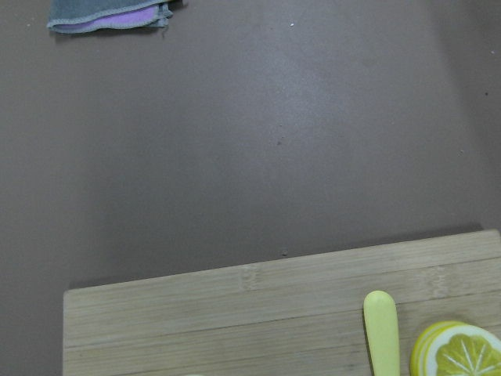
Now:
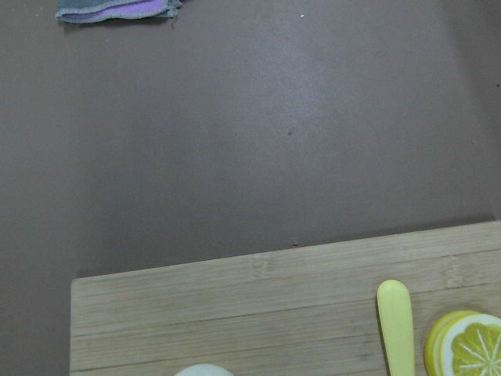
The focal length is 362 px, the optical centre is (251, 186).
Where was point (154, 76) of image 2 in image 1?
[145, 86]
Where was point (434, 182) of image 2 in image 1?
[421, 192]
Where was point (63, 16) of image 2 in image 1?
[54, 26]
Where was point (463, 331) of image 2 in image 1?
[447, 342]
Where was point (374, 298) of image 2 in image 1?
[361, 308]
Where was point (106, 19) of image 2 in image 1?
[97, 29]
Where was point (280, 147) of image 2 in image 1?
[270, 157]
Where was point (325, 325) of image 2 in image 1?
[312, 335]
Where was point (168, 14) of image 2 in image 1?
[159, 24]
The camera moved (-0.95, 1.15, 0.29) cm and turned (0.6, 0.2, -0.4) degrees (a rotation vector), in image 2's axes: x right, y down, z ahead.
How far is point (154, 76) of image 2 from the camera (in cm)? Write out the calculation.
In image 1: (145, 86)
Lens distortion: small
Corrected for the turn = (145, 86) rotated by (-0.6, -0.2, 0.4) degrees = (145, 89)
Shift in y = 89 − 76 = 13 px
Pixels from centre = 89 − 186 = -97 px
Depth = (focal length × move down − pixels from centre × move ahead) / shift = (362 × 1.15 − (-97) × 0.29) / 13 = (416.3 − (-28.13)) / 13 = 444.43 / 13 = 34.2 cm
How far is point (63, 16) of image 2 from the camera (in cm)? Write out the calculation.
In image 1: (54, 26)
Lens distortion: small
Corrected for the turn = (54, 26) rotated by (-0.6, -0.2, 0.4) degrees = (54, 29)
Shift in y = 29 − 16 = 13 px
Pixels from centre = 29 − 186 = -157 px
Depth = (focal length × move down − pixels from centre × move ahead) / shift = (362 × 1.15 − (-157) × 0.29) / 13 = (416.3 − (-45.53)) / 13 = 461.83 / 13 = 35.5 cm
